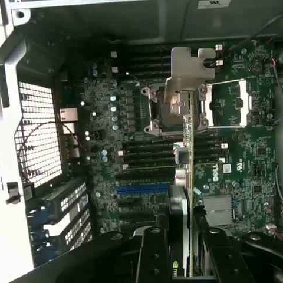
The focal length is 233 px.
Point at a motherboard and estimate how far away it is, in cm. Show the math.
Position in the image: (247, 168)
Edge pixels: (82, 143), (274, 137)
Size in pixels = sqrt((274 - 82)^2 + (143 - 137)^2) = 192 px
Physical size: about 28.5 cm
Distance from the camera = focal length * physical size / size in pixels = 233 * 28.5 / 192 = 34.6 cm
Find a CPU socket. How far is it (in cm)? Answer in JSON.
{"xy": [169, 120], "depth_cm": 33.8}
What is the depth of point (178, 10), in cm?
23.0
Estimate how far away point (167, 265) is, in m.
0.079
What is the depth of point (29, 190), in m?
0.214
